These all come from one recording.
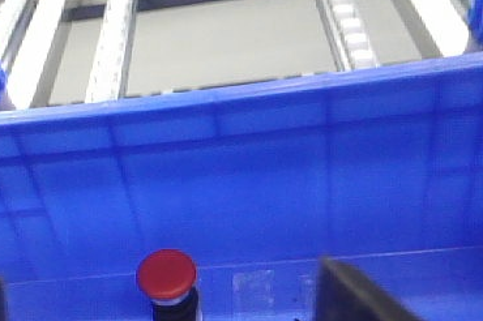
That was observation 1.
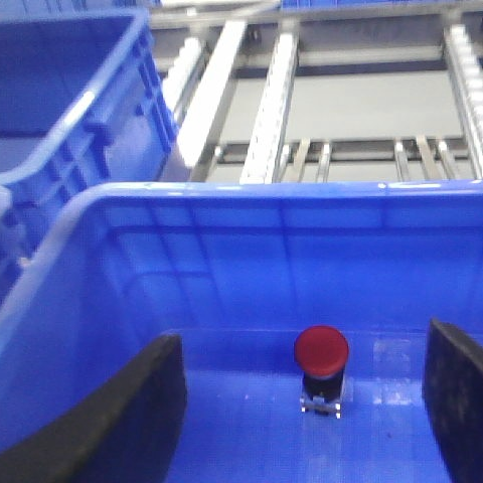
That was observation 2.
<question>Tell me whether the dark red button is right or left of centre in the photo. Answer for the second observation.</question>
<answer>right</answer>
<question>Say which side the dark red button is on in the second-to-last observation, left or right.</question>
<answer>left</answer>
